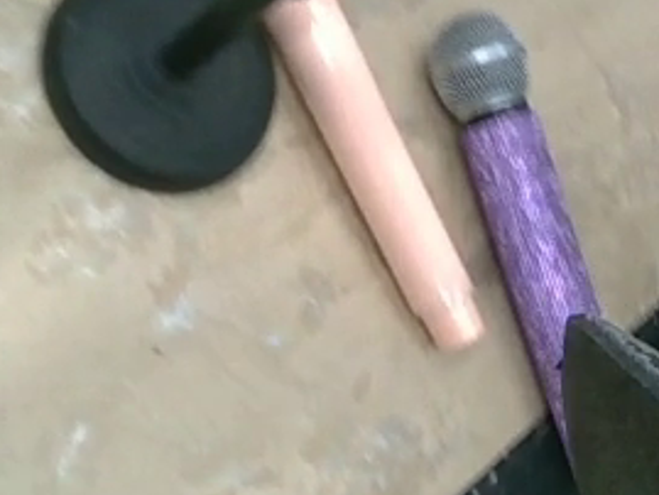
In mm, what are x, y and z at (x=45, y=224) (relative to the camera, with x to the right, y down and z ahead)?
(-114, -10, 421)

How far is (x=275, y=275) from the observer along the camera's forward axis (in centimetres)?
47.7

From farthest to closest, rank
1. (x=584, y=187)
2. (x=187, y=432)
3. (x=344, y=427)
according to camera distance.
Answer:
1. (x=584, y=187)
2. (x=344, y=427)
3. (x=187, y=432)

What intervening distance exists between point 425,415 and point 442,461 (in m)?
0.023

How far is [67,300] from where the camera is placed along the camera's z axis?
1.375ft

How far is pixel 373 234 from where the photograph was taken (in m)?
0.499

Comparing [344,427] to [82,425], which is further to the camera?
[344,427]

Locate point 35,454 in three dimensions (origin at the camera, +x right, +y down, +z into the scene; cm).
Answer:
(-11.0, 7.7, 39.9)

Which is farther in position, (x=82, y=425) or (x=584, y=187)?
(x=584, y=187)

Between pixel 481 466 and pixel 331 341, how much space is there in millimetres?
99

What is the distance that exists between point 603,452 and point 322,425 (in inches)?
13.73

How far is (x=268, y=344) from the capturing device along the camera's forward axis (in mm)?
466

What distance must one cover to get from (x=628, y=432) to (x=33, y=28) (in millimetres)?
374

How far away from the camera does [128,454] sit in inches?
16.50

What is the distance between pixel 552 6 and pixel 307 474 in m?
0.332

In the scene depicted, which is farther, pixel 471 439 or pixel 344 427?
pixel 471 439

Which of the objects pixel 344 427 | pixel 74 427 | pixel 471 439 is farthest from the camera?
pixel 471 439

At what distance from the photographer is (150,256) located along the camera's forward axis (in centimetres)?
44.4

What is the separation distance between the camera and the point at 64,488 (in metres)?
0.402

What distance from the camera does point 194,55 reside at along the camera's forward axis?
43.5cm

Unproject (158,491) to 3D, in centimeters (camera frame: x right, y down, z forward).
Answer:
(-6.8, 9.5, 42.2)

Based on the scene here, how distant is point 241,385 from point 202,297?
1.61 inches

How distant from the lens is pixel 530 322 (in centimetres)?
52.9
